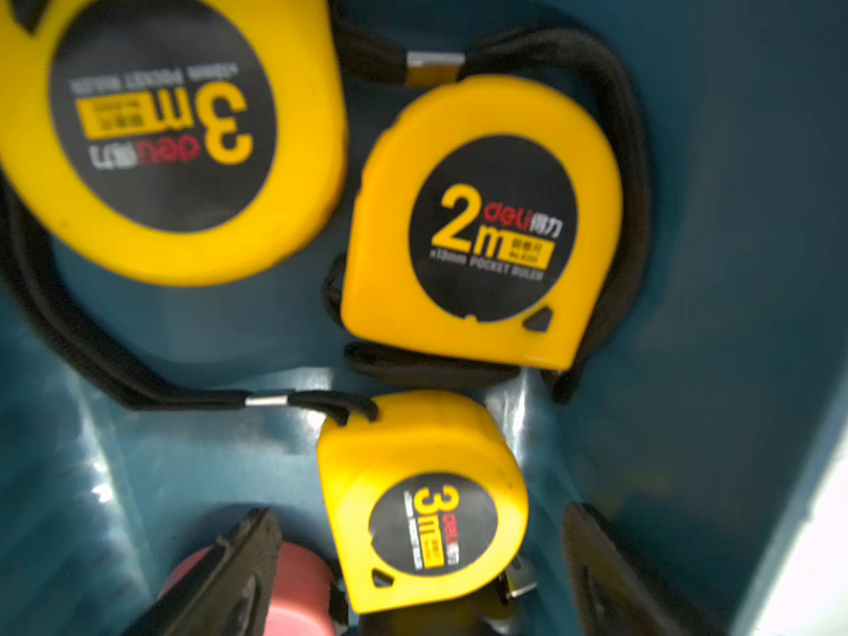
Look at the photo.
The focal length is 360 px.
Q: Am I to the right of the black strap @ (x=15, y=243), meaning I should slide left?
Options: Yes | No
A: Yes
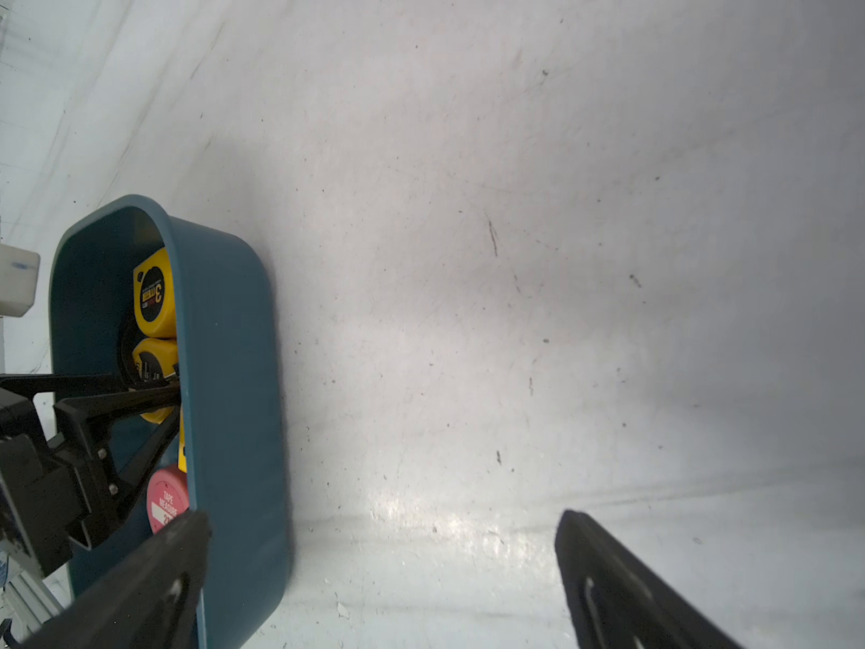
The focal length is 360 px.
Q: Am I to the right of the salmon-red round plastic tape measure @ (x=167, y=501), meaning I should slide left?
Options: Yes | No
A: Yes
